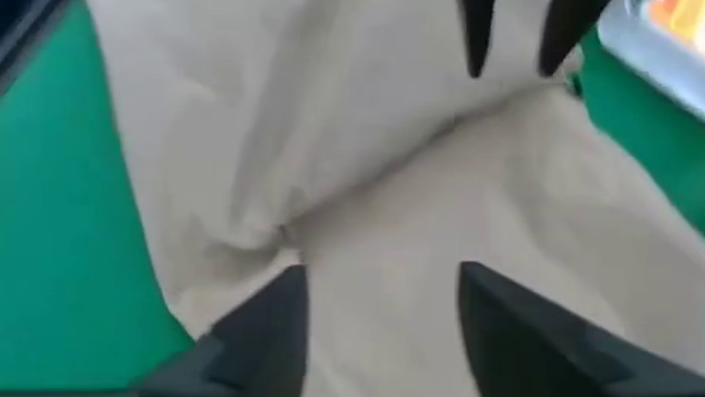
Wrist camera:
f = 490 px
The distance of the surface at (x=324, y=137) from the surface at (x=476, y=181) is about 9.5 cm.
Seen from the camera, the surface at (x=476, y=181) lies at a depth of 29.8 cm.
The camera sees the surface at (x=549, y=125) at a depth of 30.1 cm.
